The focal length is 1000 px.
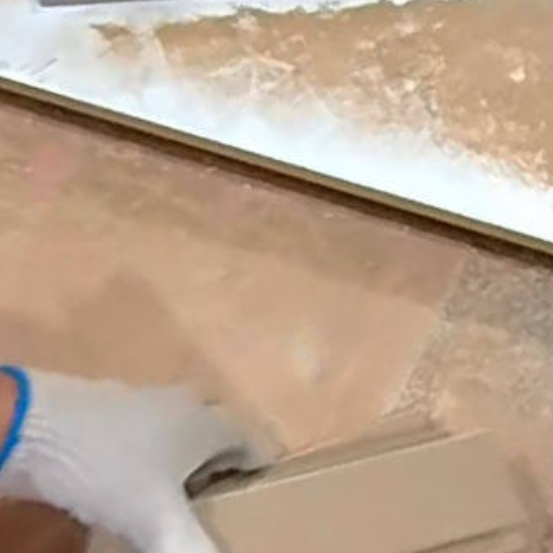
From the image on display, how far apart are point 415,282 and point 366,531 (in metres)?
0.170

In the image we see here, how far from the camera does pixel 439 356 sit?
0.573 metres

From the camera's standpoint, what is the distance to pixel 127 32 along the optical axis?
57.6cm

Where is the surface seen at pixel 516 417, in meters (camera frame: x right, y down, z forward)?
(0.132, 0.077, 0.564)

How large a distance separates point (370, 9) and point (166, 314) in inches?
8.64

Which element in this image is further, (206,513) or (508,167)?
(508,167)

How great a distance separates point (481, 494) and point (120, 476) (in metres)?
0.169

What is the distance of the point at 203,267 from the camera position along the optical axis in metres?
0.577

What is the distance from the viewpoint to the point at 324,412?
556 millimetres

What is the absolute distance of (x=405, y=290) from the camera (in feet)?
1.916

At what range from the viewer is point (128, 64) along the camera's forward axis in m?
0.568

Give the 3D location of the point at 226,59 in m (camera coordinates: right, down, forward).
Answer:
(-0.029, -0.125, 0.572)

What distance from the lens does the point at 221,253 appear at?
0.583 metres

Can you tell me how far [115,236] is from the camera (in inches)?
22.94

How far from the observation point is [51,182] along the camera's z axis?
0.599 m

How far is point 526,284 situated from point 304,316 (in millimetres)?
132

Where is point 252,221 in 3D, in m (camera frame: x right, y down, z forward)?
(-0.015, -0.033, 0.595)

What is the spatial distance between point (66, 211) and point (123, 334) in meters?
0.095

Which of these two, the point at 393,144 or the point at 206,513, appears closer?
the point at 206,513

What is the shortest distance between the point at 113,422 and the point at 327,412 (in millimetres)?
170
